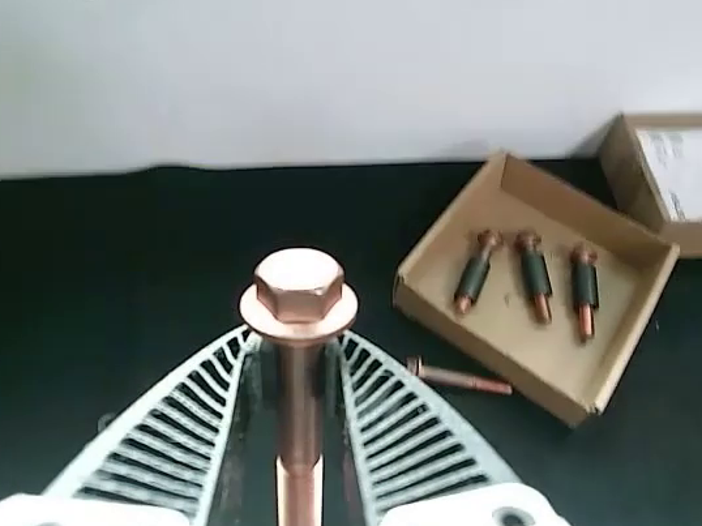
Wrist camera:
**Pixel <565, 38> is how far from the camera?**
456 mm

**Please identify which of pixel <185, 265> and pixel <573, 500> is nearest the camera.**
pixel <573, 500>

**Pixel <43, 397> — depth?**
378 mm

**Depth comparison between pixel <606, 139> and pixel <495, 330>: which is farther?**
pixel <606, 139>

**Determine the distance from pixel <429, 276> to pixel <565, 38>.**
212 mm

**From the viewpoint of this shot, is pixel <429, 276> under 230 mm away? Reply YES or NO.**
NO

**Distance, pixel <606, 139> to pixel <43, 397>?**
512 mm

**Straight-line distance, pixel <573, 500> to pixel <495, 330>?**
120 mm

